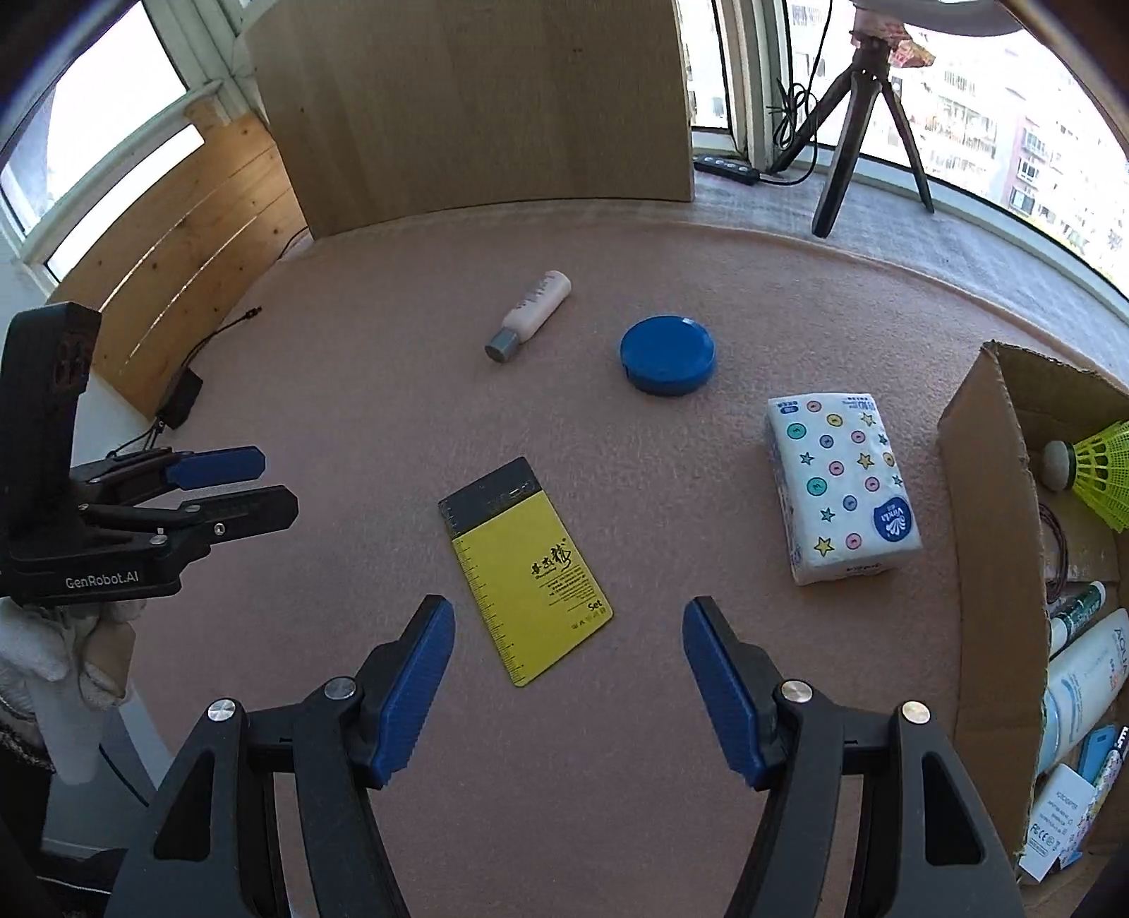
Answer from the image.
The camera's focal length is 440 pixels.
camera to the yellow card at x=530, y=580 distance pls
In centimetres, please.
18.5 cm from the camera.

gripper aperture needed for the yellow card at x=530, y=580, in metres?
0.051 m wide.

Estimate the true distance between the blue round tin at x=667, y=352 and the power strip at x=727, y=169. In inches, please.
Approximately 11.1 in.

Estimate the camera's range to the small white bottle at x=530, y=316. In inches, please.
I'd say 9.7 in.

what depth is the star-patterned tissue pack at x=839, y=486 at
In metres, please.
I'd estimate 0.142 m.

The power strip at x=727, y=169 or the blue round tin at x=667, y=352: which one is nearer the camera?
The blue round tin is nearer.

